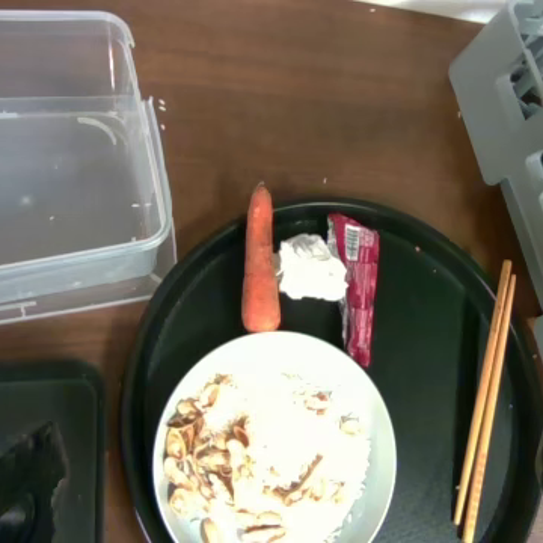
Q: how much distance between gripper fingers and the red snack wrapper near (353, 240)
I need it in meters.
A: Around 0.365 m, I'd say.
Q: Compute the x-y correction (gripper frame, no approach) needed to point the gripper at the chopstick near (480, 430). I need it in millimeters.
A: It's 152 mm right and 238 mm down.
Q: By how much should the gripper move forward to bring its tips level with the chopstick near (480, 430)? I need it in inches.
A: I'd say 9.9 in.
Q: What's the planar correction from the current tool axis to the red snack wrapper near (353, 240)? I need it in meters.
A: You'd move 0.044 m right and 0.100 m down.
